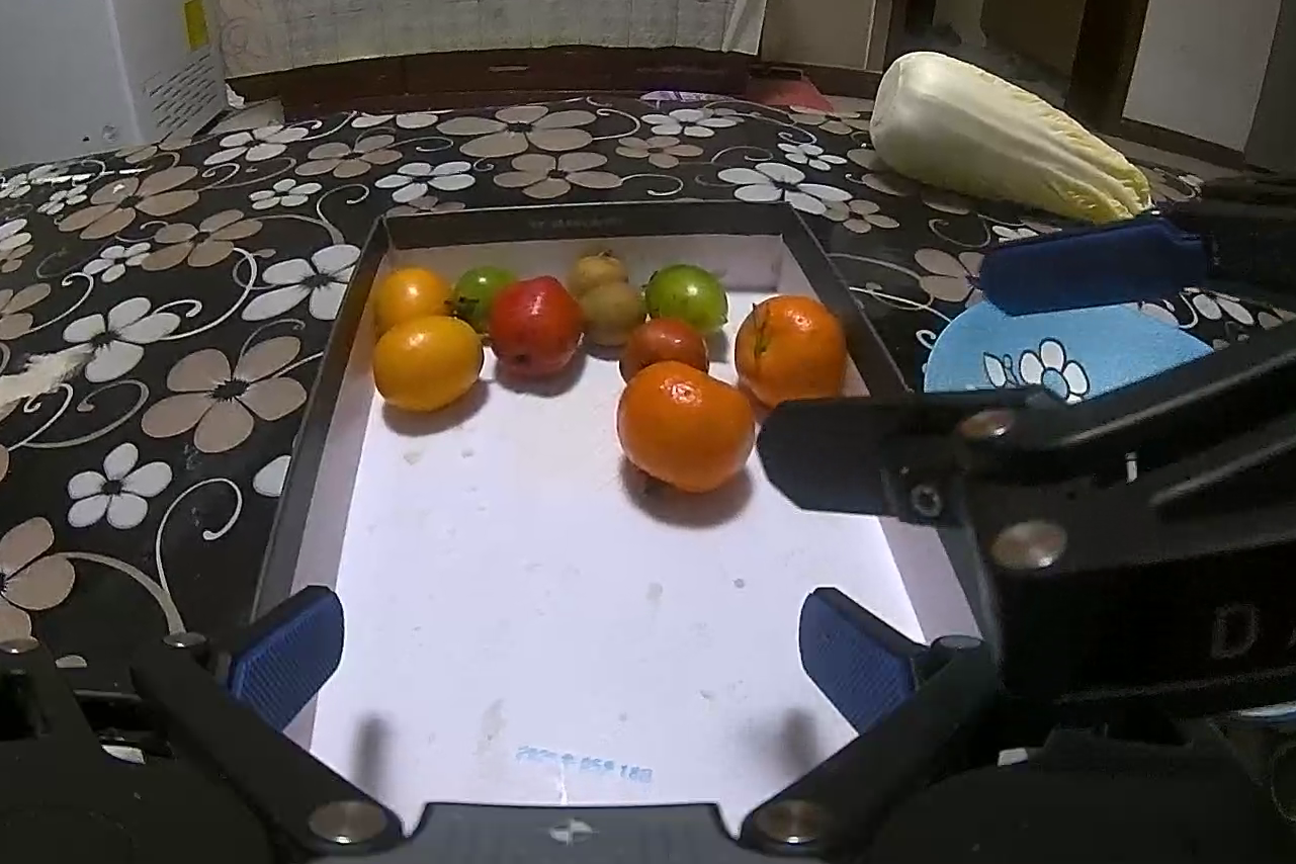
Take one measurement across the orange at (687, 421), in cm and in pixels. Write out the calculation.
Actual span ≈ 3.4 cm
Opposite edges: (659, 480), (709, 376)
Span in pixels = √((709 − 659)² + (480 − 376)²) = 115 px
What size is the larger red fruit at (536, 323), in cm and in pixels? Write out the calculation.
Actual span ≈ 3.6 cm
Opposite edges: (536, 278), (536, 377)
Span in pixels = 377 − 278 = 99 px
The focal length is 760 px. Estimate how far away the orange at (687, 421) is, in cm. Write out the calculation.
Depth = focal length × actual span ÷ span in pixels = 760 × 3.4 ÷ 115 = 22.5 cm
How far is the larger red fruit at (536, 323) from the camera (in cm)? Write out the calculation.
Depth = focal length × actual span ÷ span in pixels = 760 × 3.6 ÷ 99 = 27.6 cm
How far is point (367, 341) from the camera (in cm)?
26.9
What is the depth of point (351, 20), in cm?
155.7
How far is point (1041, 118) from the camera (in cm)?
38.1
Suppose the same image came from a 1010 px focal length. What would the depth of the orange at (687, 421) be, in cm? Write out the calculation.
Depth = focal length × actual span ÷ span in pixels = 1010 × 3.4 ÷ 115 = 29.9 cm
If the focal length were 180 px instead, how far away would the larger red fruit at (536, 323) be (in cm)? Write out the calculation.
Depth = focal length × actual span ÷ span in pixels = 180 × 3.6 ÷ 99 = 6.5 cm
